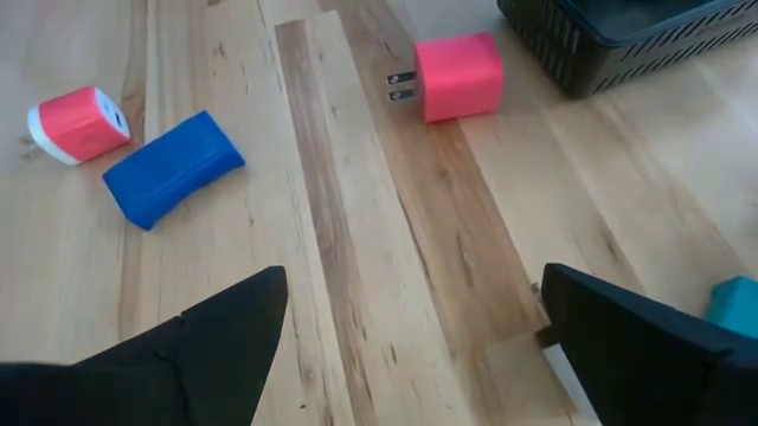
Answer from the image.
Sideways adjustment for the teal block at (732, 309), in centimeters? Looks like 11.9 cm to the right.
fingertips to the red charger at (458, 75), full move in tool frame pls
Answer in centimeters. Move the gripper 2.4 cm to the right, 5.4 cm up and 9.9 cm forward.
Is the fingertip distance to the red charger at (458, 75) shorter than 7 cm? No
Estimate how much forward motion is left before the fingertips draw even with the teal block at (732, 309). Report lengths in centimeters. That'd be 2.5 cm.
